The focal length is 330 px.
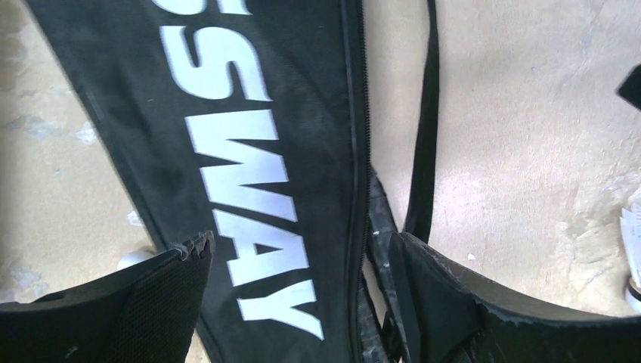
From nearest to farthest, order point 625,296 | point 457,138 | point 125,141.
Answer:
point 125,141, point 457,138, point 625,296

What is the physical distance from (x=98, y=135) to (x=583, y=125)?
0.306 meters

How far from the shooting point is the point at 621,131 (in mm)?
223

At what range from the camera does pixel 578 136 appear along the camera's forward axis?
225mm

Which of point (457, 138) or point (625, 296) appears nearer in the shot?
point (457, 138)

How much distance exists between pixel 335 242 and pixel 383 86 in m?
0.109

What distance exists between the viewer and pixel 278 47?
0.165 metres

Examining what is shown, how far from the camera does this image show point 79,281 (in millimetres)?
255

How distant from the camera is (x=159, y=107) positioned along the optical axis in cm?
17.4

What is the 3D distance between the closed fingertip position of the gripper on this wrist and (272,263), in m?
0.064

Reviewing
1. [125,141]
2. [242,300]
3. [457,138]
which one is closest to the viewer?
[125,141]

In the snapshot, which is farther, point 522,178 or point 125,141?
point 522,178

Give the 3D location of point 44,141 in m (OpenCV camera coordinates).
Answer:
(-0.201, -0.031, 0.230)

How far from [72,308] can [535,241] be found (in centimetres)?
27.5

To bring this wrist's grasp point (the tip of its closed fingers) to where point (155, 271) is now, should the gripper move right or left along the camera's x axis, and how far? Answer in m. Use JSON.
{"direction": "left", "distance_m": 0.042}

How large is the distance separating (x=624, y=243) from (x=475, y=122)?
0.467ft

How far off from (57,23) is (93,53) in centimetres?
1.9

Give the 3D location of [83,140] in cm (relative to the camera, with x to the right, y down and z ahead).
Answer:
(-17.3, -3.2, 22.9)

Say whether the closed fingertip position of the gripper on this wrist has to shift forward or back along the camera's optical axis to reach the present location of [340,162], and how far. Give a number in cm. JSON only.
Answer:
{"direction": "forward", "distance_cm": 3.8}

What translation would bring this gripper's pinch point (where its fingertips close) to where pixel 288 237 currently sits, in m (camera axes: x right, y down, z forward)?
(-0.015, 0.007, 0.051)

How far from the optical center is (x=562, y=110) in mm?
221

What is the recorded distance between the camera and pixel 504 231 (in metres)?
0.241

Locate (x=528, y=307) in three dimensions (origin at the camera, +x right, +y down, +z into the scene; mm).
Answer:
(48, 29, 75)

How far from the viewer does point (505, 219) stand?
23.9 cm

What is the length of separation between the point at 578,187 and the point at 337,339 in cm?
20.3

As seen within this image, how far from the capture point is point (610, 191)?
23.3 cm

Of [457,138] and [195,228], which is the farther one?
[457,138]
